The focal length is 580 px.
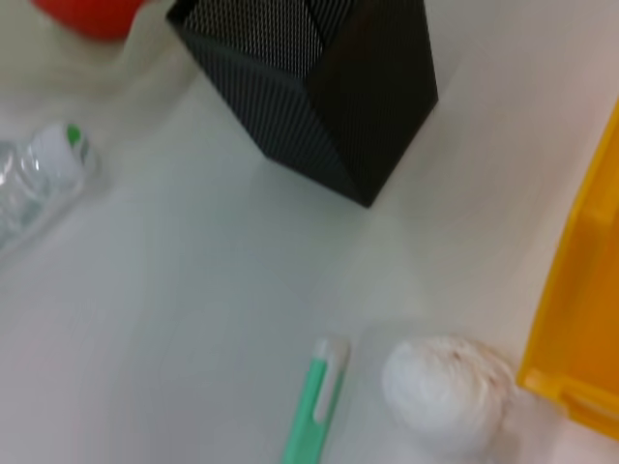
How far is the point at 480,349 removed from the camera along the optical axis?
0.258 metres

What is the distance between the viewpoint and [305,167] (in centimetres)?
29.1

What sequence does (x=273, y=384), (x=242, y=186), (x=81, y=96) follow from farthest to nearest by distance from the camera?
(x=81, y=96)
(x=242, y=186)
(x=273, y=384)

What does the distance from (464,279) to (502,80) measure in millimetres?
109

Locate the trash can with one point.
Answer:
[580, 319]

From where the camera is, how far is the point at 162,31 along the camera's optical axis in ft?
1.251

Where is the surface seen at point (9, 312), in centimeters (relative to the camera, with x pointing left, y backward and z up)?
(17.6, -34.0, -4.6)

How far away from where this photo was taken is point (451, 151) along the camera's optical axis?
0.975 feet

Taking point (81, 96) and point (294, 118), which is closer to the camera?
point (294, 118)

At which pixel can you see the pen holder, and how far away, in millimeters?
(320, 88), 212 millimeters

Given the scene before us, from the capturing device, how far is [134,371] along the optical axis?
30.3 centimetres

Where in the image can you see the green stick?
(316, 406)

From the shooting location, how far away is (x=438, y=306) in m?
0.270

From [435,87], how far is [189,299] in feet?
0.549

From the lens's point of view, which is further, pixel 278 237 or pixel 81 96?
pixel 81 96

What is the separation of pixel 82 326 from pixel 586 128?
27.8cm

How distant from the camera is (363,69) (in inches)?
9.00

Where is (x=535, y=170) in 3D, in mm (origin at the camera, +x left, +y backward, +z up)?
(-104, -281, 30)

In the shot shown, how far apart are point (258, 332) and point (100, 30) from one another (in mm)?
217

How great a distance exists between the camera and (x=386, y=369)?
0.266 meters
